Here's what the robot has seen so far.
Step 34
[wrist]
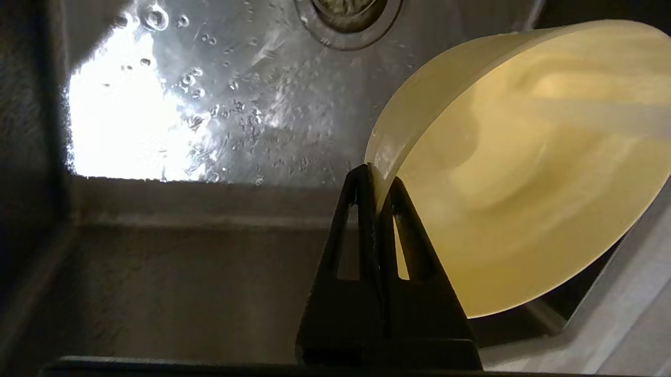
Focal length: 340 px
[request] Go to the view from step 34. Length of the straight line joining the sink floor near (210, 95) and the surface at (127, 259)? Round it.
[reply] Around 17 cm.
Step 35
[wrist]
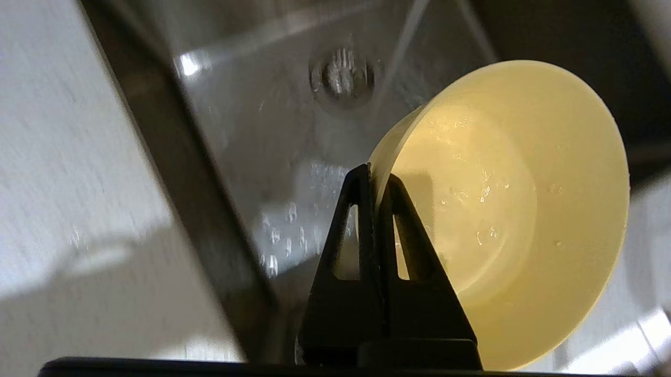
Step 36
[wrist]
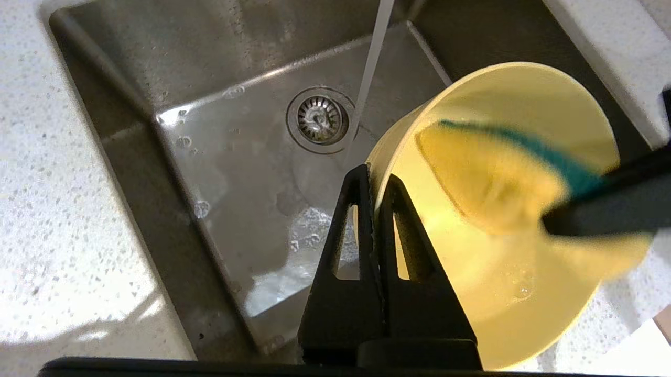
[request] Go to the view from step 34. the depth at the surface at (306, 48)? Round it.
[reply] 35 cm.
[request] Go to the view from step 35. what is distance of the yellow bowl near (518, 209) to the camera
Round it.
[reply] 17 cm from the camera.
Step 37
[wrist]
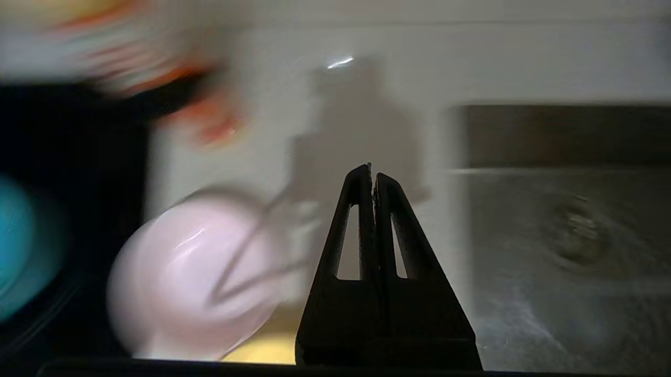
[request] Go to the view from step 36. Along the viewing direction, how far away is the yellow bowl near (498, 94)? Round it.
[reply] I'd estimate 14 cm.
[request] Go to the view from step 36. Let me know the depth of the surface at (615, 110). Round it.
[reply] About 38 cm.
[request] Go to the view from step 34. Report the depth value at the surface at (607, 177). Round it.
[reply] Depth: 15 cm.
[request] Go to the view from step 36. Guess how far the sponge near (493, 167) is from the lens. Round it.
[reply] Maybe 17 cm.
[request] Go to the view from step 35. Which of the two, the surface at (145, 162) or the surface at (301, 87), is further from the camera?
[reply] The surface at (301, 87) is more distant.
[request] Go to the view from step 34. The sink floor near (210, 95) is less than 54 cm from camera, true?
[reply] yes
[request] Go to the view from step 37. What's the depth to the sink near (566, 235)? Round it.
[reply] It's about 31 cm away.
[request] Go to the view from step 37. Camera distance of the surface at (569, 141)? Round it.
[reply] It's roughly 33 cm from the lens.
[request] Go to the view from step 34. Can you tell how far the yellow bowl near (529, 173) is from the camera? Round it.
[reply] Looks like 17 cm.
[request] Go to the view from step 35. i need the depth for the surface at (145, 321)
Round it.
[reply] Roughly 26 cm.
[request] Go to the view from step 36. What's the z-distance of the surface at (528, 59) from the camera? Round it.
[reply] It's about 46 cm away.
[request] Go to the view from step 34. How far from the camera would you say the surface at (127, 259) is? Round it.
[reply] I'd estimate 31 cm.
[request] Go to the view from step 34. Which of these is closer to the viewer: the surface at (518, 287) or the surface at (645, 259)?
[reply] The surface at (518, 287), I think.
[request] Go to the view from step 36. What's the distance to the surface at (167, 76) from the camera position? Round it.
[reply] It's roughly 46 cm from the lens.
